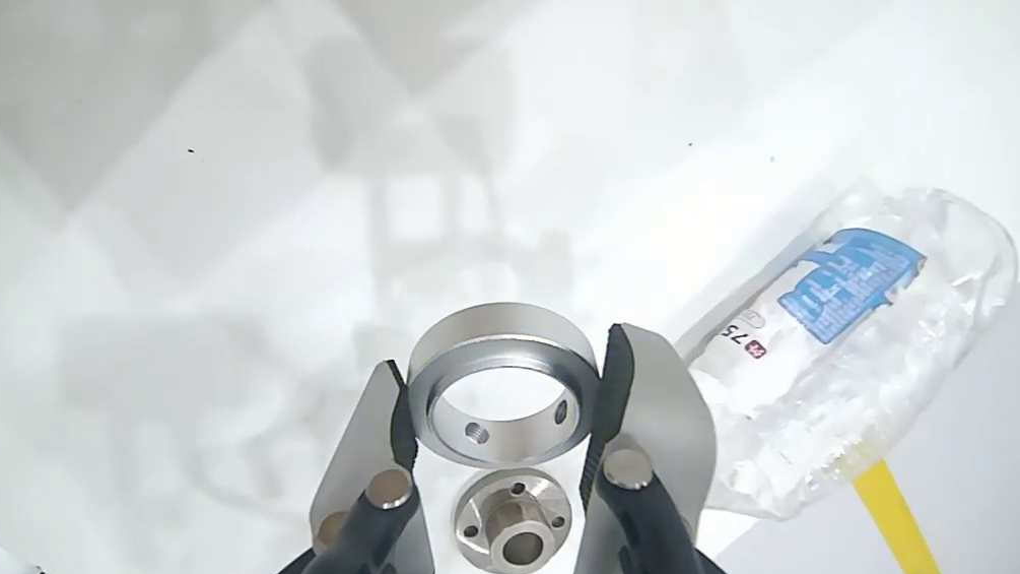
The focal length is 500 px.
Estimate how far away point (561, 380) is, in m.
0.114
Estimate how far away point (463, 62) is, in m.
0.166
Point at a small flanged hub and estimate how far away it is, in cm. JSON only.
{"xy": [510, 524], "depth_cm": 20.7}
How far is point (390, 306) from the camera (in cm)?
18.7
